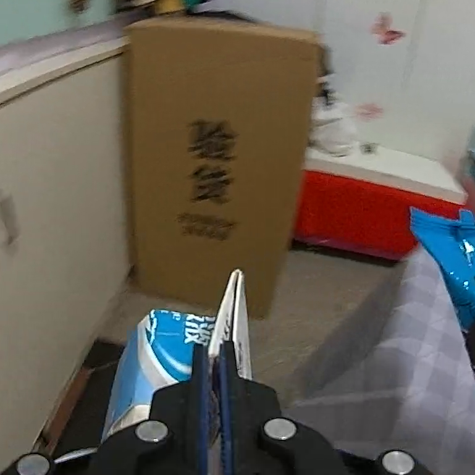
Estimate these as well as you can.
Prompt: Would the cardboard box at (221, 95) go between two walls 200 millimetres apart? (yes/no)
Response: No

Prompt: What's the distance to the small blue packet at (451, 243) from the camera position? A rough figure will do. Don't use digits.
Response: One hundred forty-four millimetres

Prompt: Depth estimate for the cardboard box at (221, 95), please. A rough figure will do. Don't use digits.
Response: Seven hundred ninety-seven millimetres

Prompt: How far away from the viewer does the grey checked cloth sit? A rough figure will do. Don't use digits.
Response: Two hundred twenty-one millimetres

